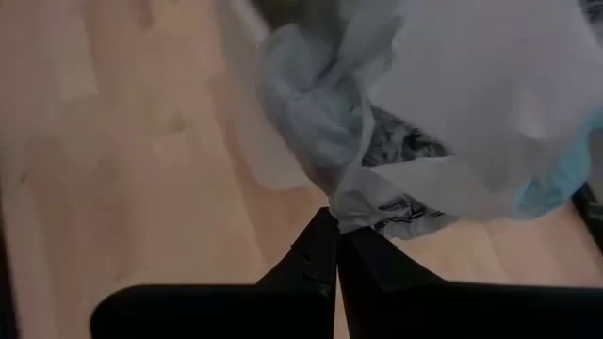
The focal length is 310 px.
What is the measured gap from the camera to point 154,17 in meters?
0.428

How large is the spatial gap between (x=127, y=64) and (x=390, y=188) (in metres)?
0.428

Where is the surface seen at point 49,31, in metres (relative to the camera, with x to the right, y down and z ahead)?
(-0.331, -0.181, 0.394)

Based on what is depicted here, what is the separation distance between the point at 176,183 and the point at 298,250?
13.17 inches

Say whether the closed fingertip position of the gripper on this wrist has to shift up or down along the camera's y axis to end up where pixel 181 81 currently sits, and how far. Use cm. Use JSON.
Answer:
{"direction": "up", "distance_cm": 13.8}

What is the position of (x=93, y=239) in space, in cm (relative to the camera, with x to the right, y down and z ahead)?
(-23.5, 7.7, 33.9)

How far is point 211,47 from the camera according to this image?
43.1 cm

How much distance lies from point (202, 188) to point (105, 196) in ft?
0.354

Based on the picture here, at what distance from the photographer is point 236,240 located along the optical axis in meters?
0.366

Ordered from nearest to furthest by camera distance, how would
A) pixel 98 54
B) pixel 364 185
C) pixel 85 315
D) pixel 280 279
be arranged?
1. pixel 280 279
2. pixel 364 185
3. pixel 85 315
4. pixel 98 54

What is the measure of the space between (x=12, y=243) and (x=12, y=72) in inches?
8.16

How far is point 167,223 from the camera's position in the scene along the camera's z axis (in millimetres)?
357

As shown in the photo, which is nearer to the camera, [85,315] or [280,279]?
[280,279]

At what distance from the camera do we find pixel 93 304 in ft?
1.059

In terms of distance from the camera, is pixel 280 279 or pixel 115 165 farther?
pixel 115 165

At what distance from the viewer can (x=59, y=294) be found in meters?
0.320

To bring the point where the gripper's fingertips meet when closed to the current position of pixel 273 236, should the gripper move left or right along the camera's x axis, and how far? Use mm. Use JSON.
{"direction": "left", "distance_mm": 47}

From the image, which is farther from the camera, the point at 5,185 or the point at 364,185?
the point at 5,185

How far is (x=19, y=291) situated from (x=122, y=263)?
0.098 meters

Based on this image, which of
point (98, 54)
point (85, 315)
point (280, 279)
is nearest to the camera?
point (280, 279)

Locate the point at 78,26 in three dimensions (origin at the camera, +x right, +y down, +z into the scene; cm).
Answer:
(-30.0, -19.2, 40.3)

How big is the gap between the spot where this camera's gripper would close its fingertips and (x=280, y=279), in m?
0.051

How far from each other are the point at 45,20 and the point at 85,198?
249mm

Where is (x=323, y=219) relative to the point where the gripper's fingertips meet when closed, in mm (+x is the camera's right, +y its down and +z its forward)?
(-4, -3, -14)

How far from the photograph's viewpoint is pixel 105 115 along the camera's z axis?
0.378m

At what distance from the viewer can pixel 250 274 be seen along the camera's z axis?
0.358m

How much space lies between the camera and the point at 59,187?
0.347 metres
